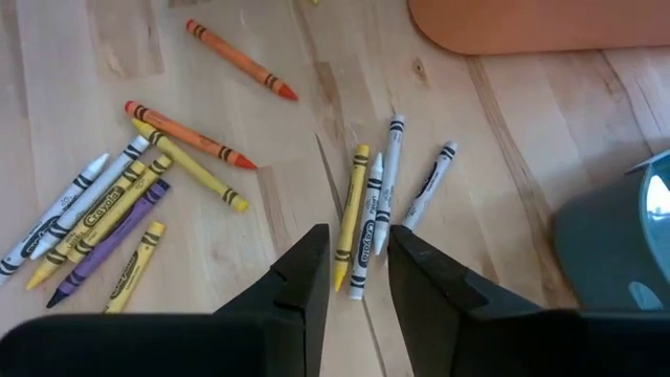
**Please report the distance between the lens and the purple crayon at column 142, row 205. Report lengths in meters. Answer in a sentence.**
The scene depth at the purple crayon at column 142, row 205 is 0.203 m.

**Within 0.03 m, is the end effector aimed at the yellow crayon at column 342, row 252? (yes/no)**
No

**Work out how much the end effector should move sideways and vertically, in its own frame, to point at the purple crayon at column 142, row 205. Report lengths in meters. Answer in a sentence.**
To line the gripper up with the purple crayon at column 142, row 205 in its own frame, it should move 0.125 m to the left and 0.026 m down.

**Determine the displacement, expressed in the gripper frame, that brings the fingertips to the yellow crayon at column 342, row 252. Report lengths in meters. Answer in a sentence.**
The fingertips will meet the yellow crayon at column 342, row 252 after a gripper-frame move of 0.005 m to the left, 0.053 m down and 0.081 m forward.

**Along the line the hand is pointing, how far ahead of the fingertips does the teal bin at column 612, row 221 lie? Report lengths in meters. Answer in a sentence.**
The remaining forward travel before the fingers are even with the teal bin is 0.051 m.

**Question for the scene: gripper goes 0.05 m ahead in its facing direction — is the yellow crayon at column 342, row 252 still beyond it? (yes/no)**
Yes

